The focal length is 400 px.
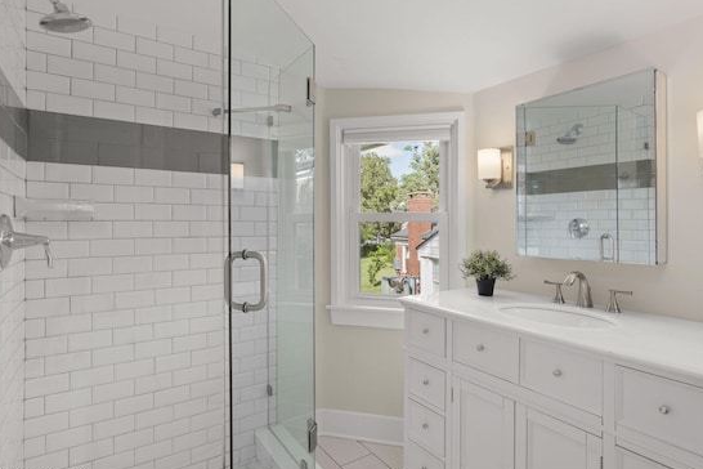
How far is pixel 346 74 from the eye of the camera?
2329mm

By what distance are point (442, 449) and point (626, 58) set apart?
191 cm

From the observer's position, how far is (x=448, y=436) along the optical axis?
5.72 feet

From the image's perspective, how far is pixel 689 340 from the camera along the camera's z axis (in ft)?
4.26

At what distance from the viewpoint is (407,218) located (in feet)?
8.43

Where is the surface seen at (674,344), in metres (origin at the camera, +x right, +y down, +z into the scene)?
(1.01, 0.35, 1.26)

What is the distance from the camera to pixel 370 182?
8.66ft

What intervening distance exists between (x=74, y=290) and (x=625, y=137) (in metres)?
2.54

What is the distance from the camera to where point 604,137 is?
1781mm

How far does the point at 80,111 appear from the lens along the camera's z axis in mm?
1851

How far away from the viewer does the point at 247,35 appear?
4.53 ft

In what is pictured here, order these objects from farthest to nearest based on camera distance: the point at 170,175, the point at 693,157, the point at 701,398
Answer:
the point at 170,175, the point at 693,157, the point at 701,398

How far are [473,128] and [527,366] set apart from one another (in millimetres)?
1506

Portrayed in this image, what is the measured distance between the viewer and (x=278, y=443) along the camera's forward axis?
67.4 inches

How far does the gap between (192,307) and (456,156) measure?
5.69 feet

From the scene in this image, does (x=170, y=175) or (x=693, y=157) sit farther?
(x=170, y=175)

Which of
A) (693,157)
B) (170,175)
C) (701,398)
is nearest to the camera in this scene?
(701,398)

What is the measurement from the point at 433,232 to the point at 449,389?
3.46 ft

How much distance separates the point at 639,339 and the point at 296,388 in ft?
4.45

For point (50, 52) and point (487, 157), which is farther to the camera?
point (487, 157)

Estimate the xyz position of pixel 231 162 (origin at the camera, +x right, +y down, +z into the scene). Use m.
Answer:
(-0.39, -0.23, 1.31)

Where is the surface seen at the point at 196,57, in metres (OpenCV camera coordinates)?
(-0.82, -0.93, 2.11)

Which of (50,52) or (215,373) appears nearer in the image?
(50,52)
